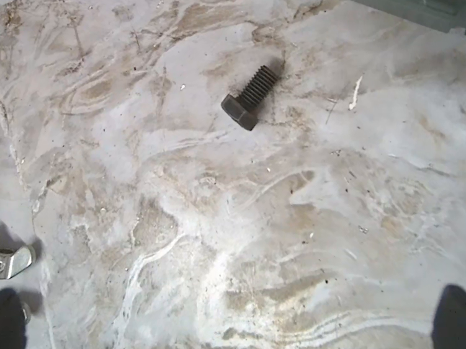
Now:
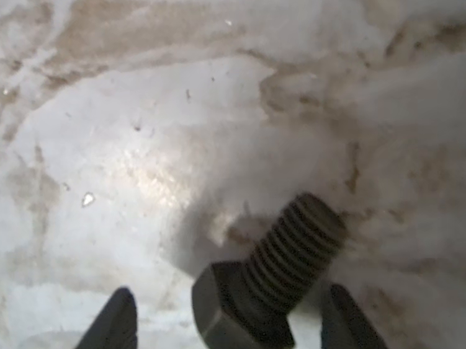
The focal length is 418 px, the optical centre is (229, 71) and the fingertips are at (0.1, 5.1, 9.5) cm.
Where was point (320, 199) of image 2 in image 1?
[271, 73]
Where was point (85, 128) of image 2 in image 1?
[185, 57]
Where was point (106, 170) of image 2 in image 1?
[192, 73]
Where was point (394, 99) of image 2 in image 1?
[296, 33]
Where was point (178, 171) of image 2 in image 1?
[220, 70]
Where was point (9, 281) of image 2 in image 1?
[142, 131]
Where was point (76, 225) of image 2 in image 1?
[176, 99]
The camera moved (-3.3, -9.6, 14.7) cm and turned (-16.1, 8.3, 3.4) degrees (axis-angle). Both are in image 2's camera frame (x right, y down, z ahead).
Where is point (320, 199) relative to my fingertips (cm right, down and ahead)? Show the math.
Same point in image 1: (271, 73)
Lens distortion: small
Without the rotation = (271, 73) rotated by (16.1, -8.3, -3.4) degrees = (207, -48)
Parallax in y = -48 − 199 = -247 px
Pixels from centre = -48 − 71 = -119 px
Depth = (focal length × move down − pixels from centre × move ahead) ÷ parallax = (418 × (-9.6) − (-119) × 14.7) ÷ (-247) = (-4012.8 − (-1749.3)) ÷ (-247) = -2263.5 ÷ (-247) = 9.2 cm
Right of the camera ≈ 2.0 cm
Down from the camera ≈ 2.6 cm
From the fingertips = (right, down, depth) − fingertips = (2.0, 2.6, 9.2) − (0.1, 5.1, 9.5) = (1.9, -2.5, -0.3) cm
Would closing now pinch that exact spot? no
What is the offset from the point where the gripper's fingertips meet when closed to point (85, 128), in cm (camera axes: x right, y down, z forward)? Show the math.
Same point in image 1: (185, 57)
Lens distortion: small
Without the rotation = (185, 57) rotated by (16.1, -8.3, -3.4) degrees = (114, -62)
Parallax in y = -62 − 128 = -190 px
Pixels from centre = -62 − 71 = -133 px
Depth = (focal length × move down − pixels from centre × move ahead) ÷ parallax = (418 × (-9.6) − (-133) × 14.7) ÷ (-190) = (-4012.8 − (-1955.1)) ÷ (-190) = -2057.7 ÷ (-190) = 10.8 cm
Right of the camera = (x − centre x) × depth ÷ focal length = (85 − 229) × 10.8 ÷ 418 = -3.7 cm
Down from the camera = (y − centre y) × depth ÷ focal length = (128 − 71) × 10.8 ÷ 418 = 1.5 cm
From the fingertips = (right, down, depth) − fingertips = (-3.7, 1.5, 10.8) − (0.1, 5.1, 9.5) = (-3.8, -3.6, 1.3) cm
Would closing now pinch that exact spot? no
